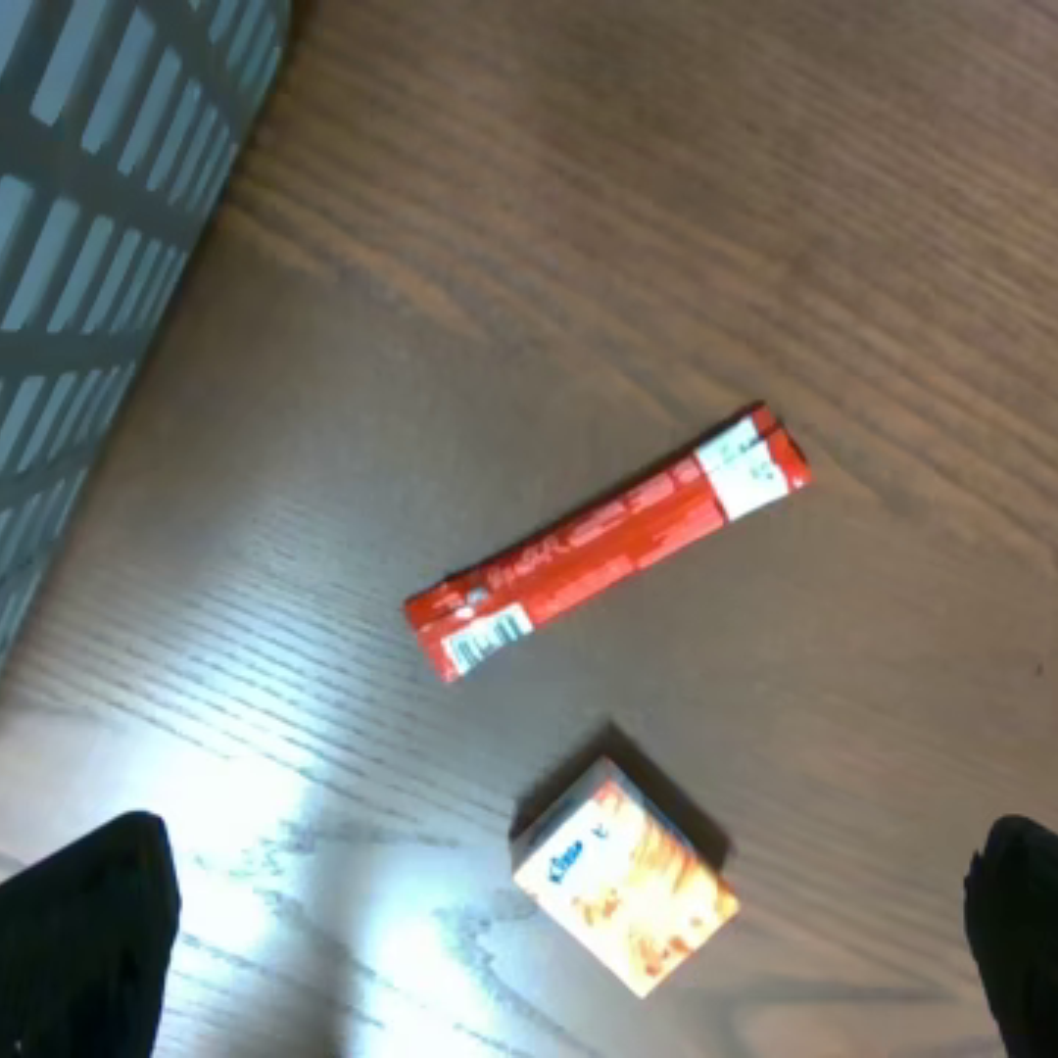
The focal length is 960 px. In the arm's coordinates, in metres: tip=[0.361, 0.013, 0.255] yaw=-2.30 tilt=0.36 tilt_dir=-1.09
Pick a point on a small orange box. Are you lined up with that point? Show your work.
Small orange box: pixel (612, 871)
Where the gripper would land: (468, 532)
Gap right in the picture ~ 0.052 m
Gap up in the picture ~ -0.125 m
Picture right, in the arm's axes = (cos(yaw), sin(yaw)) = (cos(-2.30), sin(-2.30)) = (-0.666, -0.746)
Picture up, in the arm's axes = (-sin(yaw), cos(yaw)) = (0.746, -0.666)
Move = gap right * picture right + gap up * picture up = 0.052 * (-0.666, -0.746) + (-0.125) * (0.746, -0.666) = (-0.128, 0.044) m
New position = tip + move = (0.361, 0.013) + (-0.128, 0.044) = (0.233, 0.057) m
Distance to move = sqrt((-0.128)**2 + 0.044**2) = 0.135 m
Lined up (within 0.02 m)? 0.135 >= 0.02, so no
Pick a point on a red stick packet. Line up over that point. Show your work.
Red stick packet: pixel (745, 468)
Where the gripper would land: (468, 532)
Gap right in the picture ~ 0.103 m
Gap up in the picture ~ 0.025 m
Picture right, in the arm's axes = (cos(yaw), sin(yaw)) = (cos(-2.30), sin(-2.30)) = (-0.666, -0.746)
Picture up, in the arm's axes = (-sin(yaw), cos(yaw)) = (0.746, -0.666)
Move = gap right * picture right + gap up * picture up = 0.103 * (-0.666, -0.746) + 0.025 * (0.746, -0.666) = (-0.050, -0.093) m
New position = tip + move = (0.361, 0.013) + (-0.050, -0.093) = (0.311, -0.080) m
Distance to move = sqrt((-0.050)**2 + (-0.093)**2) = 0.106 m
Lined up before the move (within 0.02 m)? 0.106 >= 0.02, so no
